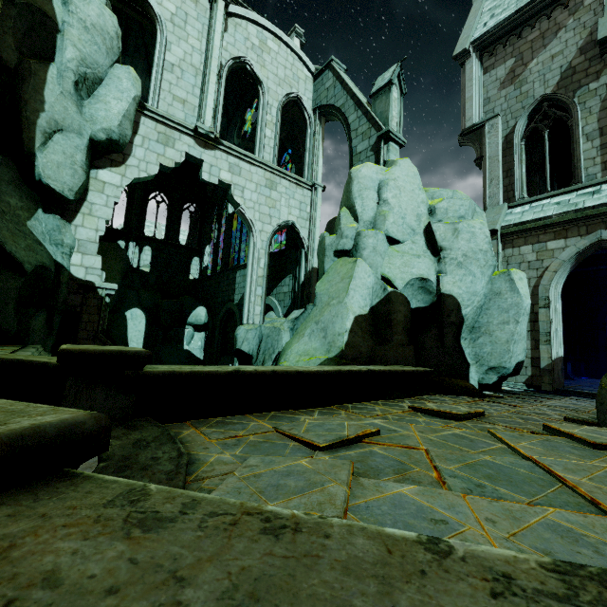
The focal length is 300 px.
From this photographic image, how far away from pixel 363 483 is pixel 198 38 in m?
16.6

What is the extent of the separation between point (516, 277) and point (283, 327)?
25.7 ft

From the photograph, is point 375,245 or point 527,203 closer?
point 375,245

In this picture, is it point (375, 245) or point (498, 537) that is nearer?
point (498, 537)

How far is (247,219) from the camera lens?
43.3ft

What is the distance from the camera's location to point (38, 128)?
26.3 ft

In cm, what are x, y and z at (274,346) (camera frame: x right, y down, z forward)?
(-105, 156, 1097)

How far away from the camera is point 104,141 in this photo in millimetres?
9453

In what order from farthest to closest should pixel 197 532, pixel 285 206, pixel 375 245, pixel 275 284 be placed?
pixel 275 284 → pixel 285 206 → pixel 375 245 → pixel 197 532

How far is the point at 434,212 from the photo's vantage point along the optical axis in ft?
35.3

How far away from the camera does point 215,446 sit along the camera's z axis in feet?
11.1

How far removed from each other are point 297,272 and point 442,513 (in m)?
13.7

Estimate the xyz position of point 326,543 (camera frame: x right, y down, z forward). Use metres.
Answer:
(0.06, 0.60, 0.76)

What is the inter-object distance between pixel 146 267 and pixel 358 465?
2658 cm

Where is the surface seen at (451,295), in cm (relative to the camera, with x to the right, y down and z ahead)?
(470, -26, 960)

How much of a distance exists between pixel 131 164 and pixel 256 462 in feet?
36.9

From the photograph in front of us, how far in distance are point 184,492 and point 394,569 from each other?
0.65m

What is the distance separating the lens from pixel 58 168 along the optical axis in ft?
28.0

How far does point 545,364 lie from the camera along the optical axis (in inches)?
424

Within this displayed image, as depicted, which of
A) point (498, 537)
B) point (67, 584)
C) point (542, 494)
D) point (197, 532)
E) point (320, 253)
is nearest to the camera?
point (67, 584)

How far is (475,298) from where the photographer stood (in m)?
9.75

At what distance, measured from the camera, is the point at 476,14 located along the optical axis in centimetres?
1612

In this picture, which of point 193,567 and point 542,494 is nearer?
point 193,567
